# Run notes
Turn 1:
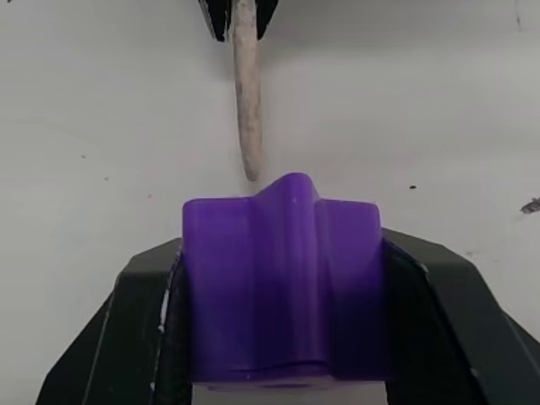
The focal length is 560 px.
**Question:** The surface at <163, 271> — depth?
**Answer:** roughly 77 mm

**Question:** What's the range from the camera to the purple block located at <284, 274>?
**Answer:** roughly 78 mm

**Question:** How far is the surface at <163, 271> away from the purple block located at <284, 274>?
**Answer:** roughly 17 mm

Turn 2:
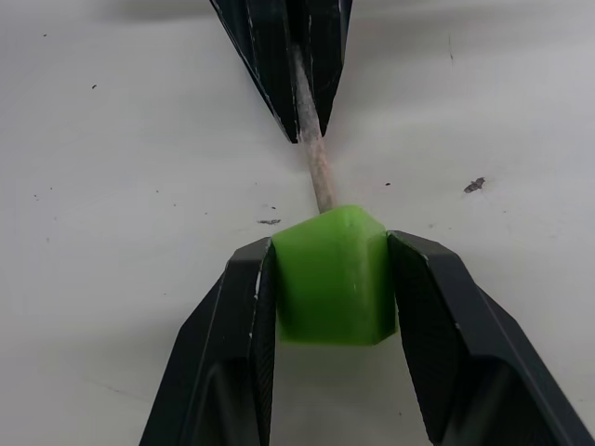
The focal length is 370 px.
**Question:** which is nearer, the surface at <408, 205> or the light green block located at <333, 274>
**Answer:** the light green block located at <333, 274>

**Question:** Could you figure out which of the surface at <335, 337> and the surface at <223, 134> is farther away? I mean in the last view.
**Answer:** the surface at <223, 134>

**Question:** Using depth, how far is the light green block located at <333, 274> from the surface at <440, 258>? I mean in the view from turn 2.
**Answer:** roughly 22 mm

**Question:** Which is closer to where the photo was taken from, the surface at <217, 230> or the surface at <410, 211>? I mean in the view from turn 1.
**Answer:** the surface at <217, 230>

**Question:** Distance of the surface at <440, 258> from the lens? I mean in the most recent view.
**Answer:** roughly 72 mm

